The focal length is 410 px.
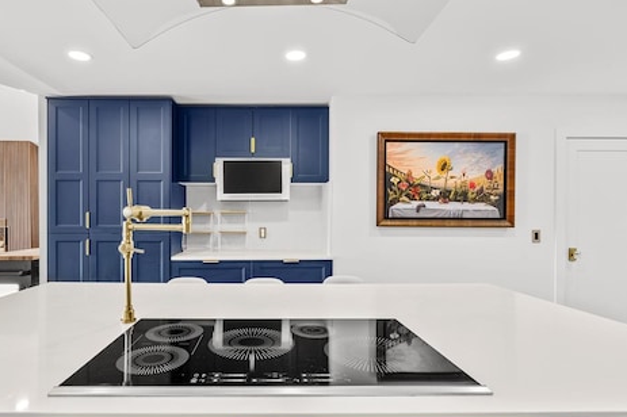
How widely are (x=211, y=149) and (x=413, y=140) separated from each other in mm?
1959

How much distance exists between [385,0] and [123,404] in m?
1.13

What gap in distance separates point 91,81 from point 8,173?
19.2ft

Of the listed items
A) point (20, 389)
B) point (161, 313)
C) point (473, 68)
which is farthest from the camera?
point (473, 68)

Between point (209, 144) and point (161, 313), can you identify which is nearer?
point (161, 313)

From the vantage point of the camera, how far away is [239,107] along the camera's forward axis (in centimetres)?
406

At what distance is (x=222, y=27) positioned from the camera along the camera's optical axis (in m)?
2.46

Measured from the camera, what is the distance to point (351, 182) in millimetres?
3954

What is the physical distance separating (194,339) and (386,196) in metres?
3.07

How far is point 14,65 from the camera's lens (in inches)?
111

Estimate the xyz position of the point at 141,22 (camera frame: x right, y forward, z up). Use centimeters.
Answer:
(-48, 109, 51)

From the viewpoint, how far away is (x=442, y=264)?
400 cm

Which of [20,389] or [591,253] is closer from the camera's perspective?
[20,389]

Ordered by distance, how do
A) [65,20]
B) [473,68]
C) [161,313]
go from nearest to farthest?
[161,313] → [65,20] → [473,68]

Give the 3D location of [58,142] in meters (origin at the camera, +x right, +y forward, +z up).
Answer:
(-2.40, 3.60, 0.62)

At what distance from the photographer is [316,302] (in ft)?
5.29

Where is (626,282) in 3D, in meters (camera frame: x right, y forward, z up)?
(2.90, 4.15, -0.70)

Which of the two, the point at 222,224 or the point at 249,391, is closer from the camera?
the point at 249,391

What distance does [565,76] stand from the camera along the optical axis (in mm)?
3579

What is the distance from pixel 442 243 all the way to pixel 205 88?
8.61 ft

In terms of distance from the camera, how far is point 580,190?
413 cm

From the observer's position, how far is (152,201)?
3.69m

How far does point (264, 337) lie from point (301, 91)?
2.98m
